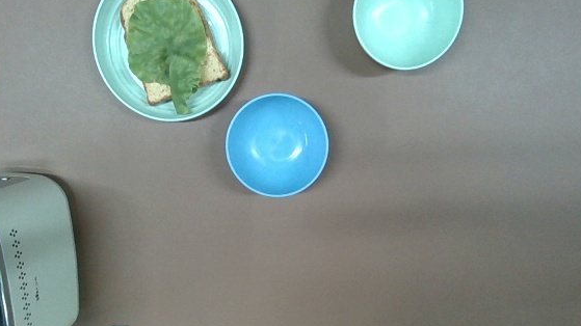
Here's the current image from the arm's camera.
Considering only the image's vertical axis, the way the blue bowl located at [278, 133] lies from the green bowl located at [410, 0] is down.
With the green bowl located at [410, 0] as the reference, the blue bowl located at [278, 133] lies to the left in the picture.
